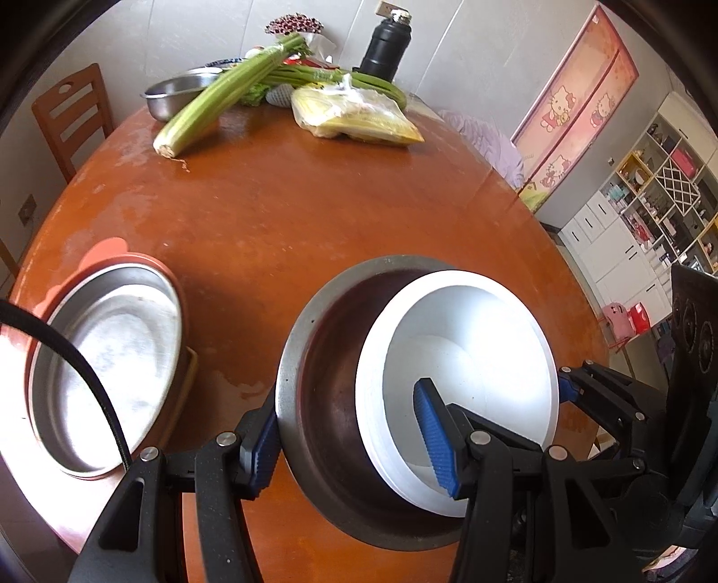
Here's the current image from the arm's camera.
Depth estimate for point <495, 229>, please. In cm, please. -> About 36.9 centimetres.
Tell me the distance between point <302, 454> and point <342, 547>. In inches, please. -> About 3.9 inches.
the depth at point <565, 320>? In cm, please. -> About 31.7 centimetres.
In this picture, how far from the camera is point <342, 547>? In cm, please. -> About 12.5 centimetres.
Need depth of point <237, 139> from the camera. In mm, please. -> About 305 millimetres.
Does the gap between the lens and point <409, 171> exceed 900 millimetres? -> Nope.
